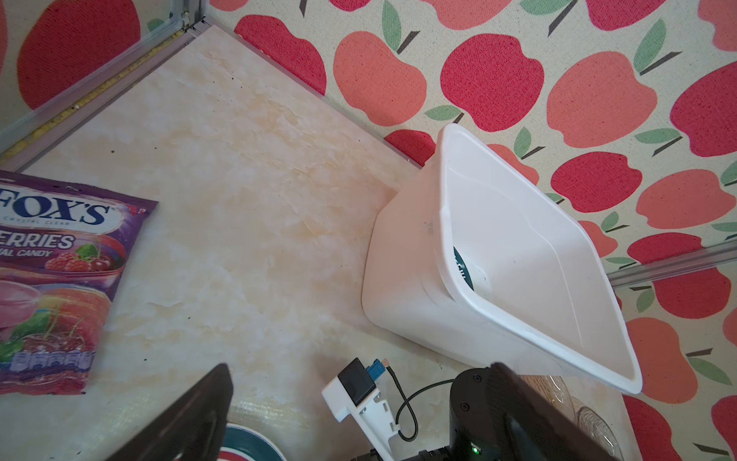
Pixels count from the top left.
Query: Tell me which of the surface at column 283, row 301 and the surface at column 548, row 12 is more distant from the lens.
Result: the surface at column 548, row 12
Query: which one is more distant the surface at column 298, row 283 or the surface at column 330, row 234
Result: the surface at column 330, row 234
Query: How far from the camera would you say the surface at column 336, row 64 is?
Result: 0.488 m
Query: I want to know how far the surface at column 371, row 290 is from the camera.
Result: 0.351 m
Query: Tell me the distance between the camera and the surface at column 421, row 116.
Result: 0.540 m
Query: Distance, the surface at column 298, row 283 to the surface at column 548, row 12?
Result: 0.516 m
